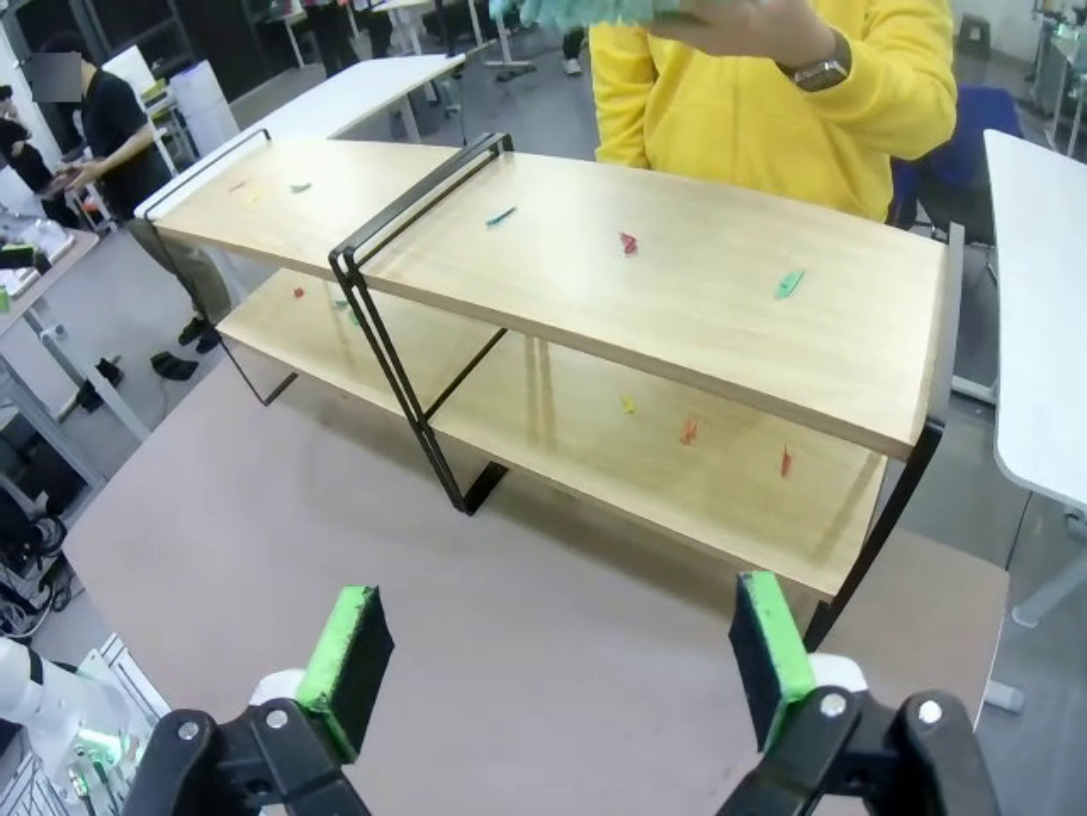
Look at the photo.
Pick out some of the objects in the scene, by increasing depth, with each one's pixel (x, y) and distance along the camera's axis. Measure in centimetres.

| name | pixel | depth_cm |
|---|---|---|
| white table | [1040, 194] | 94.2 |
| white table | [41, 322] | 156.1 |
| white table | [366, 89] | 180.1 |

